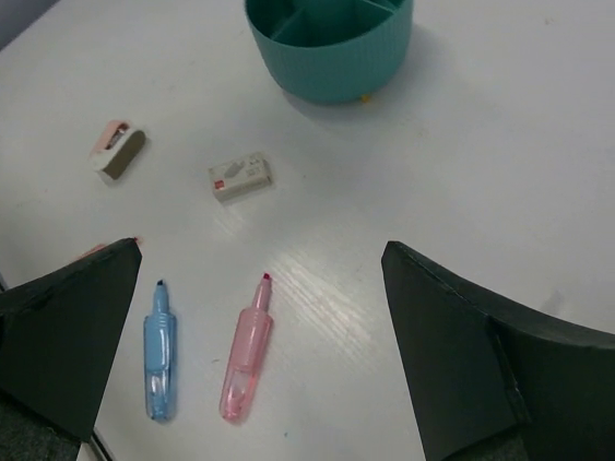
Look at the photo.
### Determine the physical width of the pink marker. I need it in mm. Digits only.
26

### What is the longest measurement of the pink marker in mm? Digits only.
118

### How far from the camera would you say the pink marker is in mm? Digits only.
338

